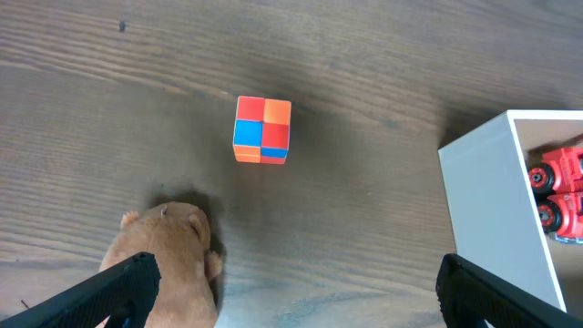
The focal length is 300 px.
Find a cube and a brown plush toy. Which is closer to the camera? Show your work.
Cube: pixel (264, 114), depth ≈ 27.2 cm
Brown plush toy: pixel (167, 231), depth ≈ 21.2 cm
Comparison: 21.2 < 27.2
Closer to the camera: brown plush toy
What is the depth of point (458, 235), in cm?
30.9
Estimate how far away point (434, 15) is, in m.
0.403
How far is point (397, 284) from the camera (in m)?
0.294
